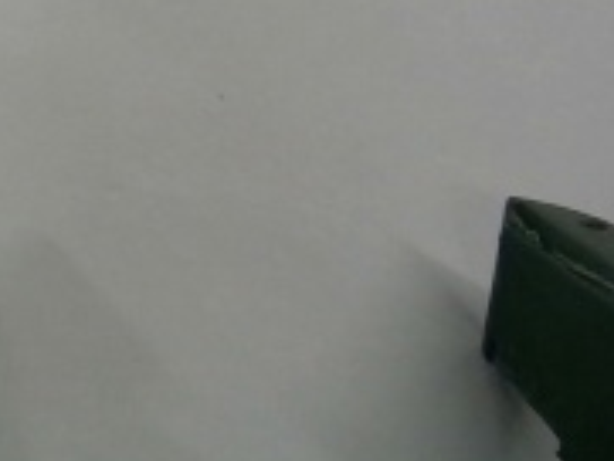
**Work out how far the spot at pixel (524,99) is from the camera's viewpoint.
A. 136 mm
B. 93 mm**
A

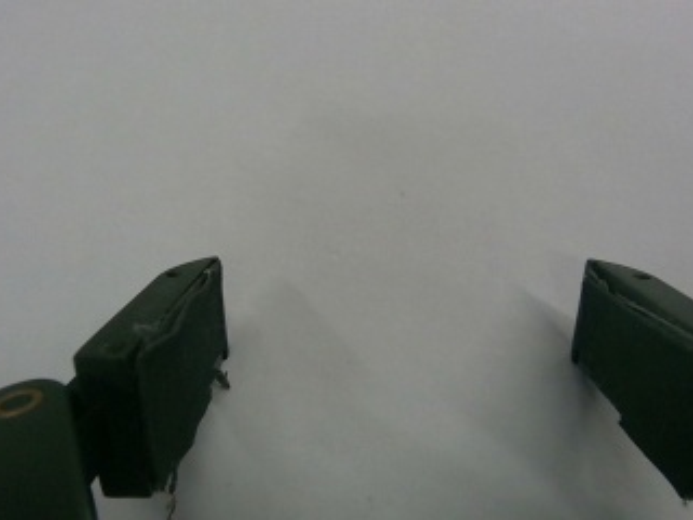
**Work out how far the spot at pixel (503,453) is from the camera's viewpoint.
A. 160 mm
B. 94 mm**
B

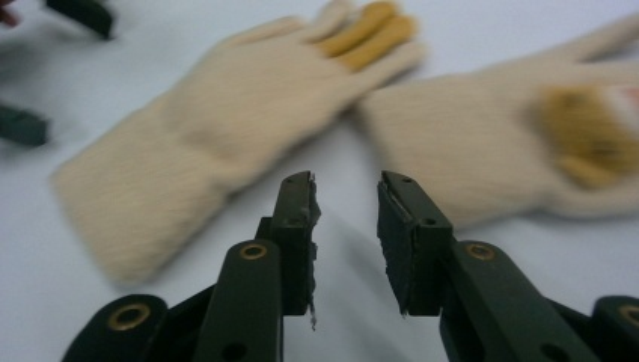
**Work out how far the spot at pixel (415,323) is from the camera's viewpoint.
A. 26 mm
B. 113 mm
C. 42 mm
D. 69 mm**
B

